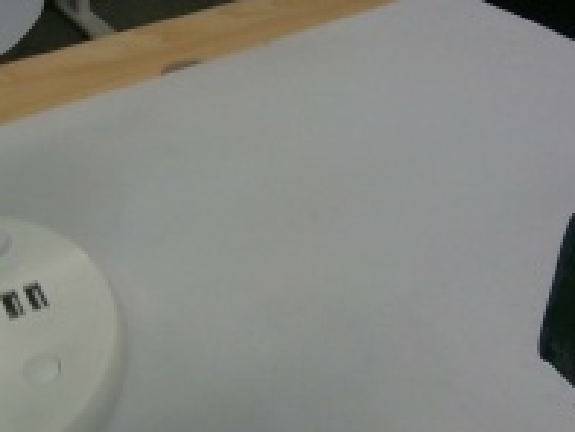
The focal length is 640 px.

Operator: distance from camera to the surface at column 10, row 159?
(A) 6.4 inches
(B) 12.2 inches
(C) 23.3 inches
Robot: (B) 12.2 inches
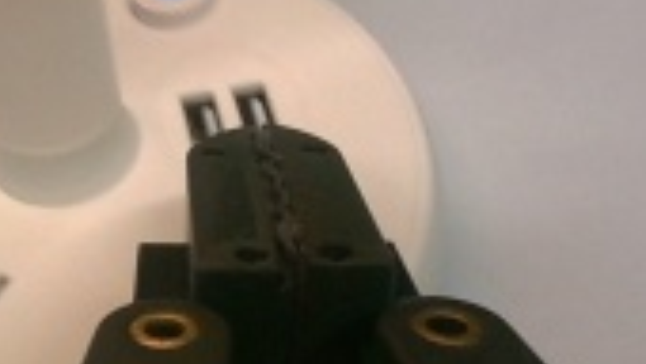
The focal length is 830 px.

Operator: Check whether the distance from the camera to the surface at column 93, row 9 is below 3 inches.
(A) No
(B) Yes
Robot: (A) No
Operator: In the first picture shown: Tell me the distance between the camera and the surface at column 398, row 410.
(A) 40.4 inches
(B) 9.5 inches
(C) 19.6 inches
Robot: (B) 9.5 inches
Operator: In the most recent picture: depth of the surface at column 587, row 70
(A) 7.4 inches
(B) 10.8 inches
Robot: (A) 7.4 inches
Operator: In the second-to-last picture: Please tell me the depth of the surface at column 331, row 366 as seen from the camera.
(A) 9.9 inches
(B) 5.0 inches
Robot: (A) 9.9 inches
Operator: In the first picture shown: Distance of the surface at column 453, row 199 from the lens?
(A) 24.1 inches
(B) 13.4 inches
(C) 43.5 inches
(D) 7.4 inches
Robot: (B) 13.4 inches
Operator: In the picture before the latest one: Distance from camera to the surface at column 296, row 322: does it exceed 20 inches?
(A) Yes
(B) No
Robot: (B) No
